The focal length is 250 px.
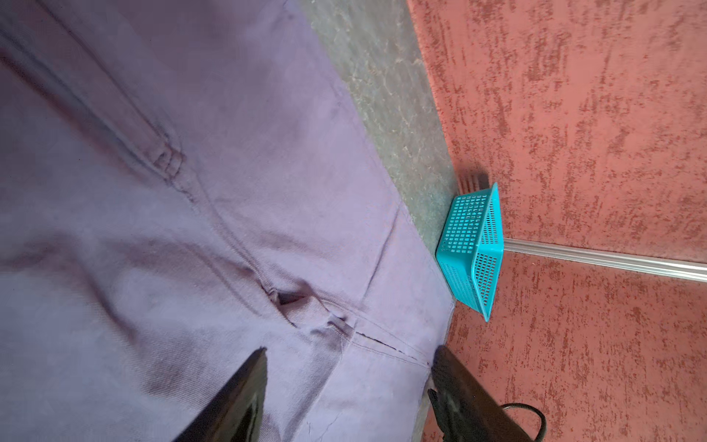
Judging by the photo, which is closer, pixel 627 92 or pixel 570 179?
pixel 627 92

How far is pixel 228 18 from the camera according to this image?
209mm

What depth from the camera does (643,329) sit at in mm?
667

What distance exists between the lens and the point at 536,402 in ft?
2.298

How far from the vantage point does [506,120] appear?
0.555 metres

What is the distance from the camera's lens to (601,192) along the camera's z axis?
23.57 inches

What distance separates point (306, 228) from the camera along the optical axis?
0.291 metres

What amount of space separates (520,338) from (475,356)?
5.80 inches

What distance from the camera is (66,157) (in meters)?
0.144

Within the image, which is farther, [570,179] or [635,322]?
[635,322]

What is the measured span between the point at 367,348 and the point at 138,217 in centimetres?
36.8

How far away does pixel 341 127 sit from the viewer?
32.5 cm

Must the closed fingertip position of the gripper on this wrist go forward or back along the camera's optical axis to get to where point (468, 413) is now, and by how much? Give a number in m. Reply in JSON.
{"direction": "back", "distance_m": 0.026}

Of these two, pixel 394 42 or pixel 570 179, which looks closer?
pixel 394 42

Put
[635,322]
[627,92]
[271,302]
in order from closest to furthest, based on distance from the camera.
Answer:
1. [271,302]
2. [627,92]
3. [635,322]

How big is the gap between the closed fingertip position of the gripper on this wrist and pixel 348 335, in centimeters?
26.3

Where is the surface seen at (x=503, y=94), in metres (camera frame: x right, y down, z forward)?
(0.315, -0.241, 0.512)

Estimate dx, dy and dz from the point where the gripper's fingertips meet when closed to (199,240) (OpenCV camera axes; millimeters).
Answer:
(-123, -35, 108)

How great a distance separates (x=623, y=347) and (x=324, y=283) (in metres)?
0.879

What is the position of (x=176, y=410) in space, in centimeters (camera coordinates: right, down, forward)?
(-14.5, 14.9, 20.7)

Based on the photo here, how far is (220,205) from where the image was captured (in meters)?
0.210

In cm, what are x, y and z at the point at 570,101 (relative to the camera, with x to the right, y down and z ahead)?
(41.4, -20.8, 46.8)

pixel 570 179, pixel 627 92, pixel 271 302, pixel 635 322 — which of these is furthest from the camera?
pixel 635 322

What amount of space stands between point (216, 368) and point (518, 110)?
660mm

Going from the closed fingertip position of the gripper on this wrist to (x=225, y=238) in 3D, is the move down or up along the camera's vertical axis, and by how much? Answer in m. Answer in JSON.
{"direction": "up", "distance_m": 0.036}

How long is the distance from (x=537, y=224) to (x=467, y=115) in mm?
456

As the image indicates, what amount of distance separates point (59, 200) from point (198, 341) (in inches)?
5.33
